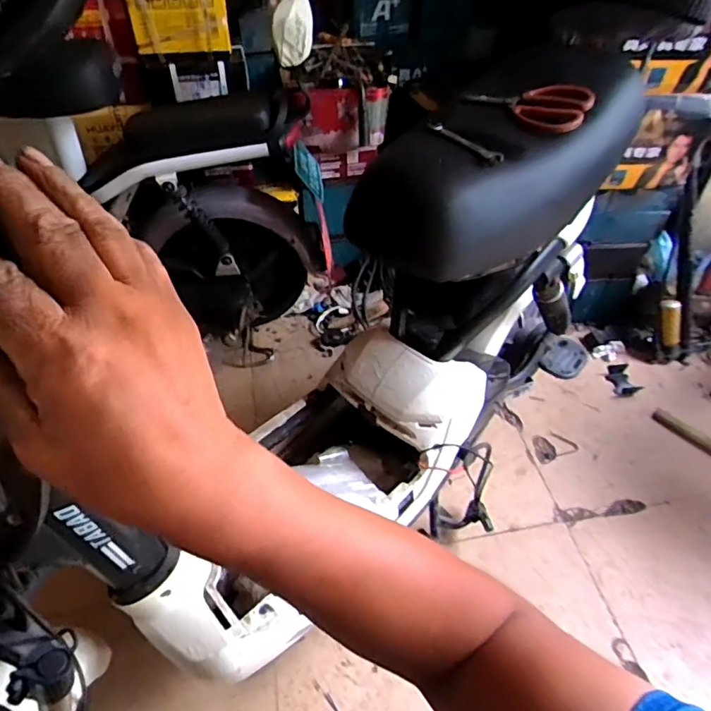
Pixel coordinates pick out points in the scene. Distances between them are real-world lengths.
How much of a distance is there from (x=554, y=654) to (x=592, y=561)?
81.6cm

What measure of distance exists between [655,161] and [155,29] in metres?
1.11

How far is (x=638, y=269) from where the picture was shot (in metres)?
1.57

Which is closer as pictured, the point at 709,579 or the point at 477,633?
the point at 477,633

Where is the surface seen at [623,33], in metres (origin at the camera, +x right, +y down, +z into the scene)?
(0.370, -0.445, 0.730)

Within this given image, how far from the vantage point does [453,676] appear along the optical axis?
0.36 metres

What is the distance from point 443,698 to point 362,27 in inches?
63.22

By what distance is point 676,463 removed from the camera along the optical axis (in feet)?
4.10

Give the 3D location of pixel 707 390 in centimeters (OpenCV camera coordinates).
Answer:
(95.2, 9.4, 142.6)

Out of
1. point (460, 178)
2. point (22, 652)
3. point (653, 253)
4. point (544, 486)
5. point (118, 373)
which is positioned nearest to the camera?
point (118, 373)

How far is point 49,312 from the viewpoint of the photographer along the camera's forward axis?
0.21 metres

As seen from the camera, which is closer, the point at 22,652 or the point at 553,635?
the point at 553,635

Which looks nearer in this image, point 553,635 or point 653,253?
point 553,635

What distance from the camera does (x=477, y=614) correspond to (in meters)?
0.34

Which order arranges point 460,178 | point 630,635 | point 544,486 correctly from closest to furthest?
1. point 460,178
2. point 630,635
3. point 544,486

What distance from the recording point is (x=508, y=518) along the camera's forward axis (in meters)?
1.11

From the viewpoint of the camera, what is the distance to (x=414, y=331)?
915mm

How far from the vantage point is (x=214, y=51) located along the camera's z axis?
44.02 inches

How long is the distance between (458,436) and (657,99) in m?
0.94

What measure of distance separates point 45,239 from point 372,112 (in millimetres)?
1118

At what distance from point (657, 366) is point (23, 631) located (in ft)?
5.05

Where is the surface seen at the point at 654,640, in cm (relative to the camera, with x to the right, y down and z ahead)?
(53.6, 51.0, 94.5)

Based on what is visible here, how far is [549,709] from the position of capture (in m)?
0.33
